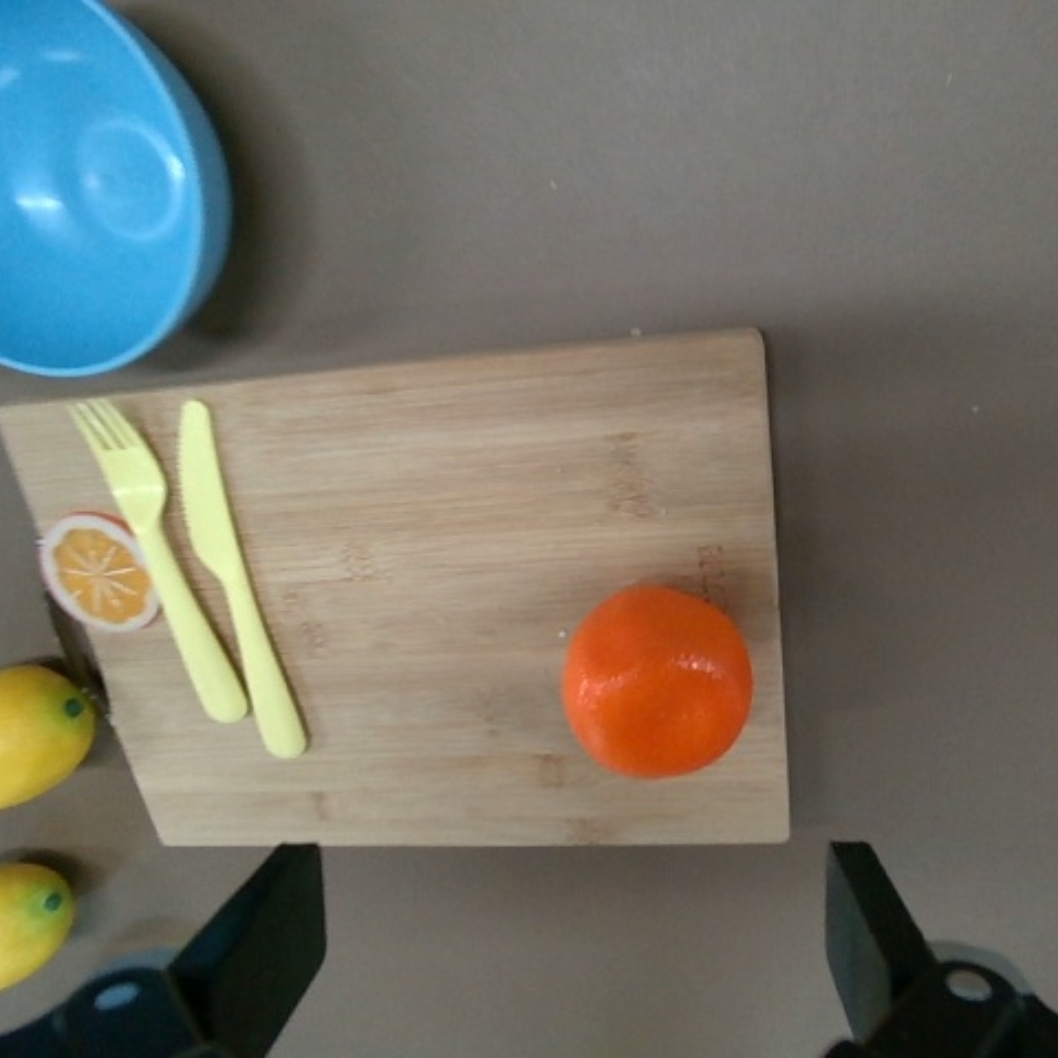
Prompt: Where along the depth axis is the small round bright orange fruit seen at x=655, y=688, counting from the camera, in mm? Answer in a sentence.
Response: The estimated depth of the small round bright orange fruit seen at x=655, y=688 from the camera is 307 millimetres.

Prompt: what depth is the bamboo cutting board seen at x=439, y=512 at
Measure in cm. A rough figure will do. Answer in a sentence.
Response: Measured from the camera, the bamboo cutting board seen at x=439, y=512 is 36 centimetres away.

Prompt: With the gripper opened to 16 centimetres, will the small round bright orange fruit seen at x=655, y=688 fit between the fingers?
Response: Yes.

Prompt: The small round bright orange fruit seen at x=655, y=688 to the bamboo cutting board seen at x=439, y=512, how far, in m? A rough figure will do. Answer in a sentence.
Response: Measured in 3D, the distance from the small round bright orange fruit seen at x=655, y=688 to the bamboo cutting board seen at x=439, y=512 is 0.12 metres.

